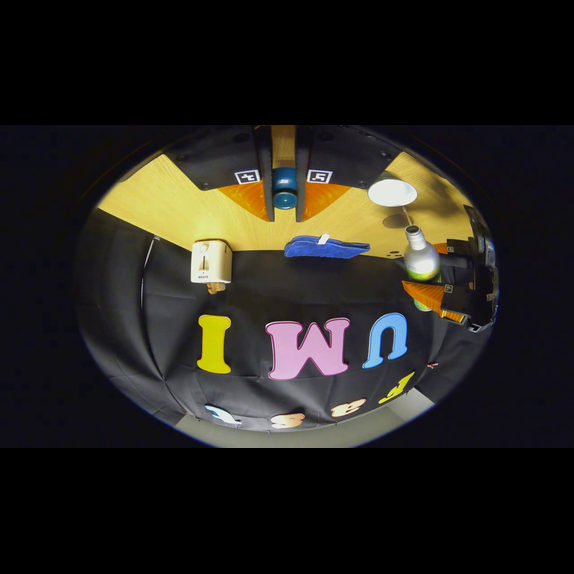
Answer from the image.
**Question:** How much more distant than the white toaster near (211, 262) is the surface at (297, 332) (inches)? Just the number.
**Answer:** 5.8

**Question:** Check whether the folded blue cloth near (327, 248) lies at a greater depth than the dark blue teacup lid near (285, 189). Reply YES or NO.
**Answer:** YES

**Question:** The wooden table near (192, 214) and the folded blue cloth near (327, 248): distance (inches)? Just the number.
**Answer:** 20.7

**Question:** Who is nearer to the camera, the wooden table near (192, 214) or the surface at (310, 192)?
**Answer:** surface at (310, 192)

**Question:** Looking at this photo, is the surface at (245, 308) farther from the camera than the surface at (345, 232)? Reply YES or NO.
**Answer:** YES

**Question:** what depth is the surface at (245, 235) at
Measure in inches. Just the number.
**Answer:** 18.9

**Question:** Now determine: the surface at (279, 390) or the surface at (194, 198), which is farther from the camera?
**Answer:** surface at (279, 390)

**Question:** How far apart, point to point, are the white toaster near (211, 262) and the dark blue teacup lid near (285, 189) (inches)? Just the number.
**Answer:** 17.7

